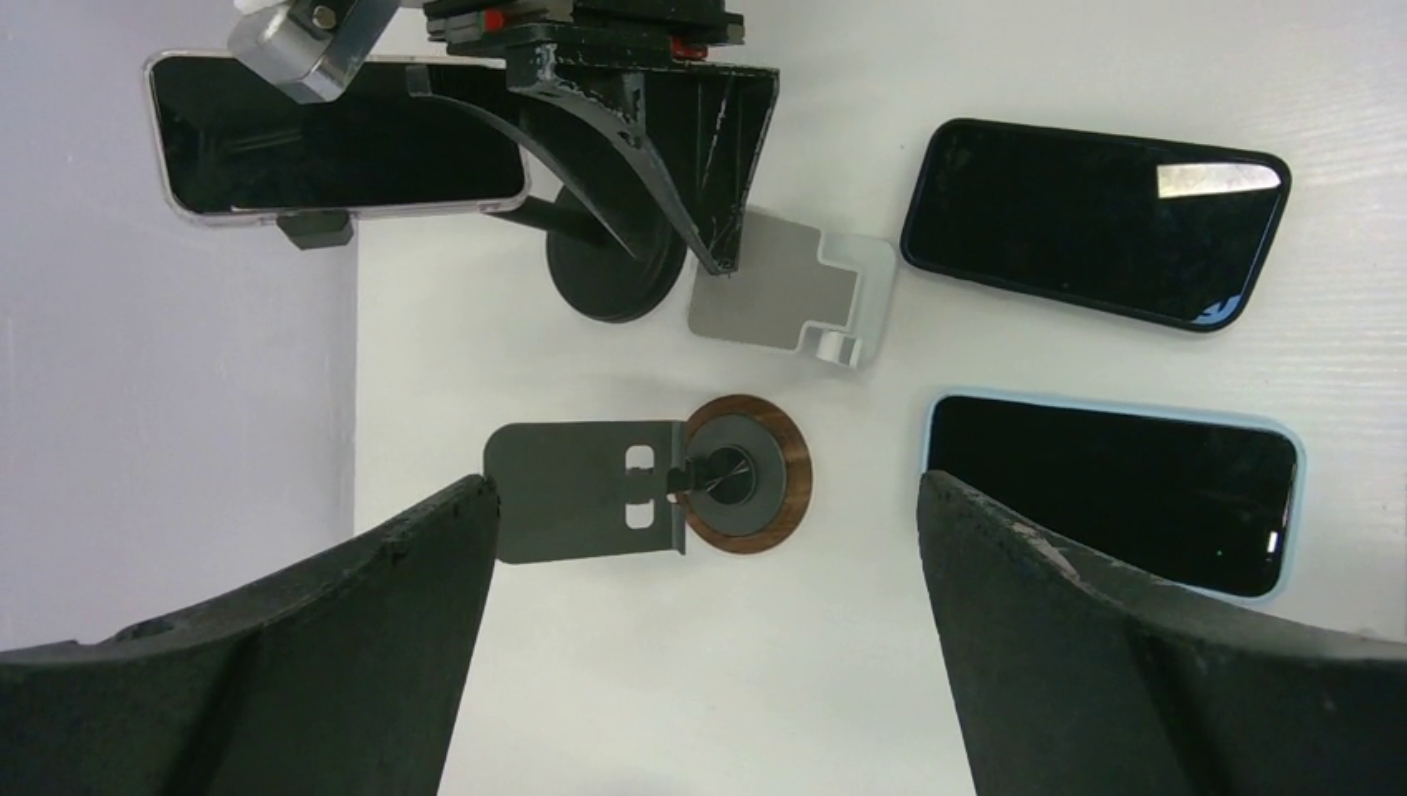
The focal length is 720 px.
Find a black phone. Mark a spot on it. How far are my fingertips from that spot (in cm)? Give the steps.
Where the fingertips would meet: at (705, 489), depth ≈ 14.9 cm
Black phone: at (1120, 224), depth ≈ 31.5 cm
Forward = object depth - fingertip depth = 31.5 - 14.9 = 16.6 cm
Right of the fingertips ≈ 18.1 cm
Down from the fingertips ≈ -9.6 cm
Distance = √(forward² + right² + down²) = √(16.6² + 18.1² + (-9.6)²) = 26.4 cm
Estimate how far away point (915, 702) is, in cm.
37.2
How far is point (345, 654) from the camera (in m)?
0.09
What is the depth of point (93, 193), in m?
0.49
